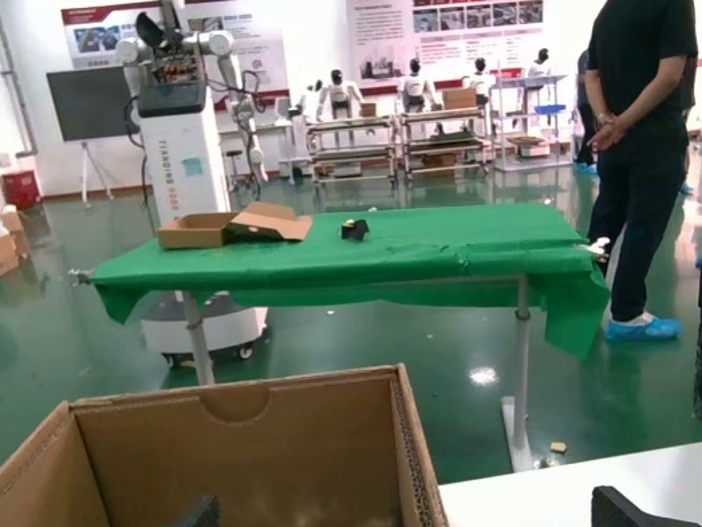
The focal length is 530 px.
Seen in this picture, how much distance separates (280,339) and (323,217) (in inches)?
38.99

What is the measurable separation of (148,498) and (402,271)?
843 mm

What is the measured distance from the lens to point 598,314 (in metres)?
1.106

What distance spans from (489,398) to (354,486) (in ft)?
5.159

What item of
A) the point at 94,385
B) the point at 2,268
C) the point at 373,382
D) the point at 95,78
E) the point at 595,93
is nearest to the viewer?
the point at 373,382

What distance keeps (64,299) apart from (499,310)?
2581mm

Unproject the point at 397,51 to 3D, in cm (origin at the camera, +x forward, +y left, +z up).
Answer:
(580.8, -51.1, 232.0)

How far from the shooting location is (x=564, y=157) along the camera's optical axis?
5.866 metres

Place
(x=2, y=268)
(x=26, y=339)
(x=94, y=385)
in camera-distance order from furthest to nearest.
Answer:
(x=2, y=268) > (x=26, y=339) > (x=94, y=385)

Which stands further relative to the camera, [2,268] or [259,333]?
[2,268]

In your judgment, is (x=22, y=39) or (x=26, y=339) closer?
(x=26, y=339)

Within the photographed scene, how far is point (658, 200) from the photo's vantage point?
1.878 meters

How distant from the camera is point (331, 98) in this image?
18.748 ft

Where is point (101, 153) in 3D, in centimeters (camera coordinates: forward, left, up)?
(580.6, 272.1, 119.6)

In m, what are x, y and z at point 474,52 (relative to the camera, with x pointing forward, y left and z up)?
(5.796, -1.367, 2.313)

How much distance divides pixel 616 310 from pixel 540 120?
4163 mm

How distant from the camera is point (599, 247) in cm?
110.1

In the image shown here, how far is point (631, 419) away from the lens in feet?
5.421

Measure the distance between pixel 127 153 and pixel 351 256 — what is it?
5.319 metres

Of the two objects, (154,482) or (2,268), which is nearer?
(154,482)

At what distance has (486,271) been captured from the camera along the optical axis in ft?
3.637

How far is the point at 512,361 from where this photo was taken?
2068 mm

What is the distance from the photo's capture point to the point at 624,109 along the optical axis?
1.891 m
